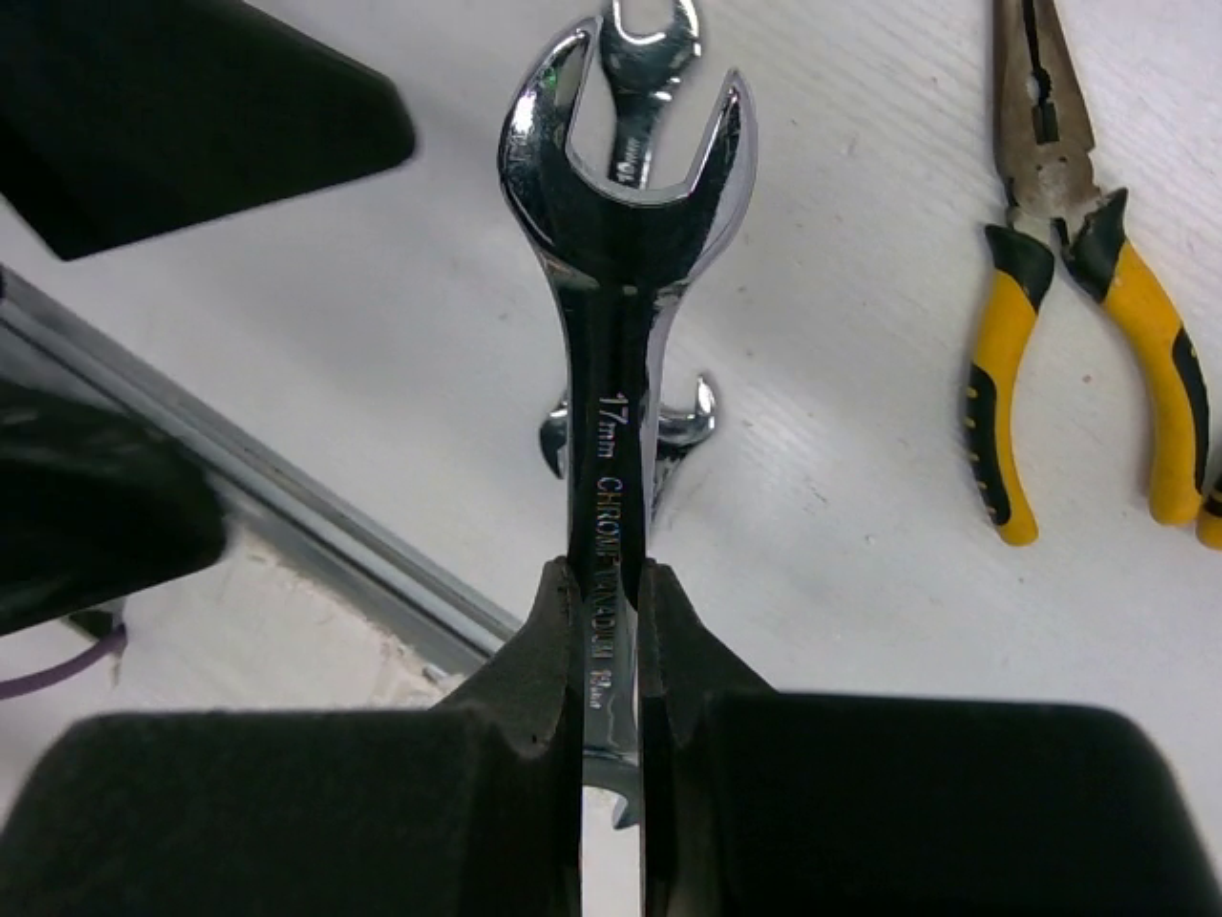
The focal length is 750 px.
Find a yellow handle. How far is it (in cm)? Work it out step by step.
Location: (1138, 306)
Edges: (1129, 242), (1194, 517)
Size in pixels = sqrt((1194 - 1129)^2 + (517 - 242)^2) = 283 px
Actual size: about 8.1 cm
Distance from the camera = focal length * actual size / size in pixels = 750 * 8.1 / 283 = 21.5 cm
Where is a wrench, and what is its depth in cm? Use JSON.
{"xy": [621, 253], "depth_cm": 10.4}
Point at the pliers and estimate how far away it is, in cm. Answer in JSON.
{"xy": [1045, 138], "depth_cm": 19.1}
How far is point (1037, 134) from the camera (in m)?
0.191
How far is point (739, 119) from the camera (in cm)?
9.8
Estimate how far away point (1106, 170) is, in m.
0.199
